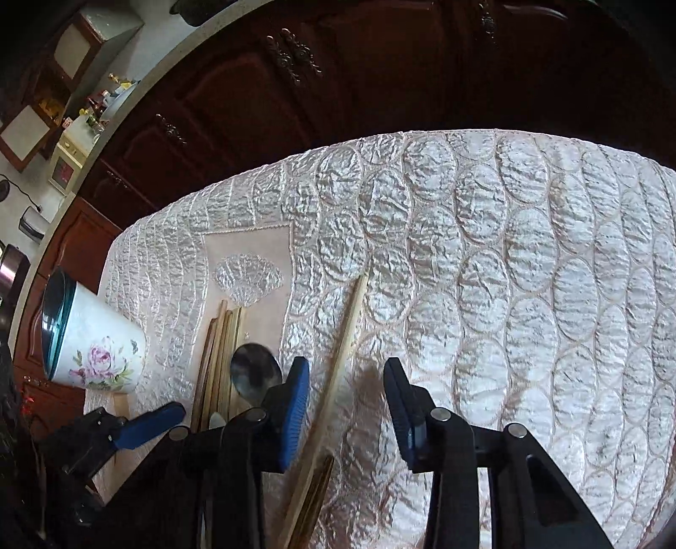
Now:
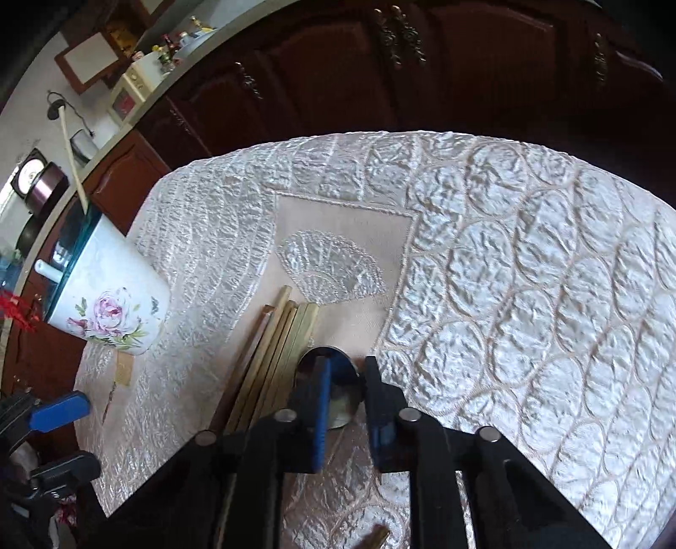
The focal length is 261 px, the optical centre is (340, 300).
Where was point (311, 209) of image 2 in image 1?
[226, 239]
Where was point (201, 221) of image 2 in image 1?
[155, 270]
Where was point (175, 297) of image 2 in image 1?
[148, 335]
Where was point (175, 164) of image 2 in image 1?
[121, 222]
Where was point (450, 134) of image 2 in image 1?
[308, 152]
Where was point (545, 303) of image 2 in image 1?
[398, 254]
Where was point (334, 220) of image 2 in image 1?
[242, 243]
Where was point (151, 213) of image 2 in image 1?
[113, 273]
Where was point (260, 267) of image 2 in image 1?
[204, 292]
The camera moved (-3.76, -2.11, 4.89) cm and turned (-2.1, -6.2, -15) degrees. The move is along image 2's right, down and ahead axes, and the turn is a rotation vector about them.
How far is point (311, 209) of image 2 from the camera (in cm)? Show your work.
In image 1: (226, 239)
Lens distortion: too large to triangulate
Estimated depth ≈ 15.7 cm
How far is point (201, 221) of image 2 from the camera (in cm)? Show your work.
In image 1: (155, 270)
Lens distortion: too large to triangulate
Estimated depth ≈ 23.1 cm
